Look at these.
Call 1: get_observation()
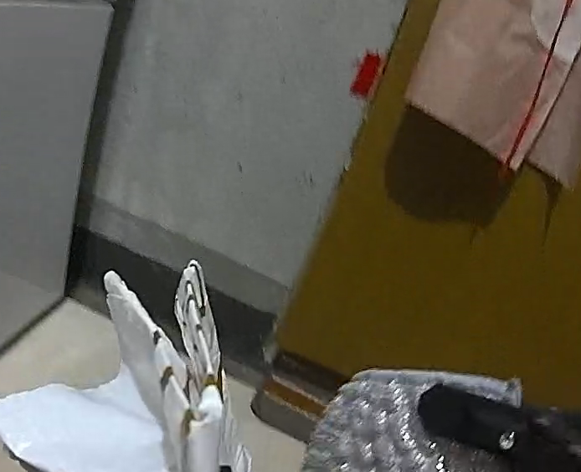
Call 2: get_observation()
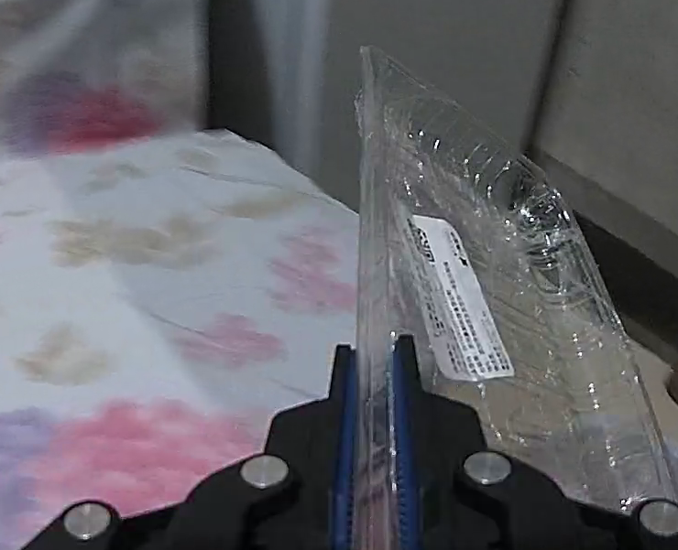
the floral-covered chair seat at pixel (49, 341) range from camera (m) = 0.257
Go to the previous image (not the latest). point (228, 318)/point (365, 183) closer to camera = point (365, 183)
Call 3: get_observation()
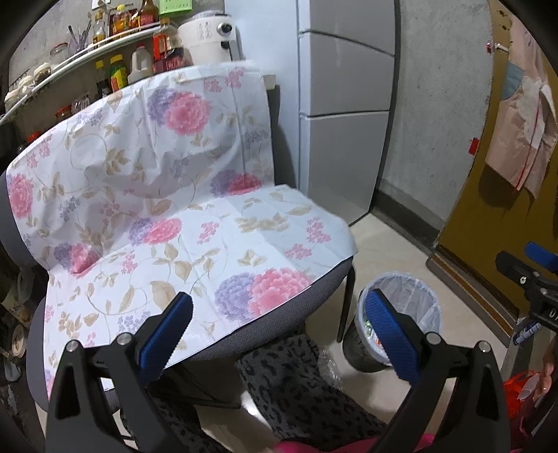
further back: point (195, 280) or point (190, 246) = point (190, 246)
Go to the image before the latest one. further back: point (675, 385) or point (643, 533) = point (675, 385)
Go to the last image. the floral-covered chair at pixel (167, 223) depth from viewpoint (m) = 0.481
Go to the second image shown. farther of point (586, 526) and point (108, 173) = point (108, 173)
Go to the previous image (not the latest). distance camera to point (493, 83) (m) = 0.788
